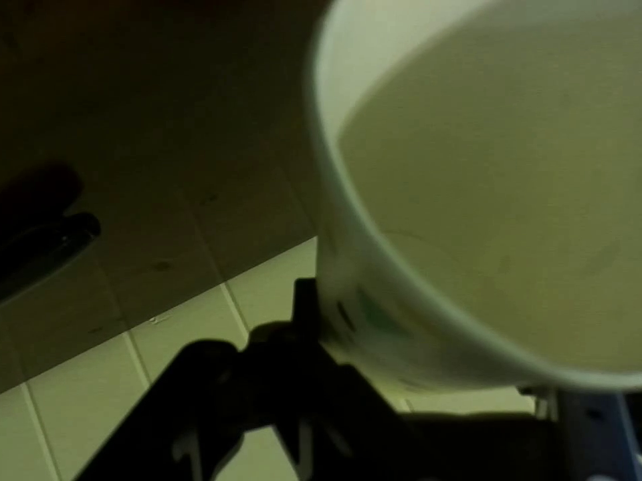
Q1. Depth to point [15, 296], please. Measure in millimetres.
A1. 184 millimetres

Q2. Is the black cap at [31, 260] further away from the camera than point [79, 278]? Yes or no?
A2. no

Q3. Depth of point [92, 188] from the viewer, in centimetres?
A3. 18.6 centimetres

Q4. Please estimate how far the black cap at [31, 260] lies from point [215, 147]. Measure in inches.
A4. 3.2 inches

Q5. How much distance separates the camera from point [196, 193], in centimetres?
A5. 23.1 centimetres

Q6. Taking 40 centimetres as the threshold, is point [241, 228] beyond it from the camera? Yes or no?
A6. no

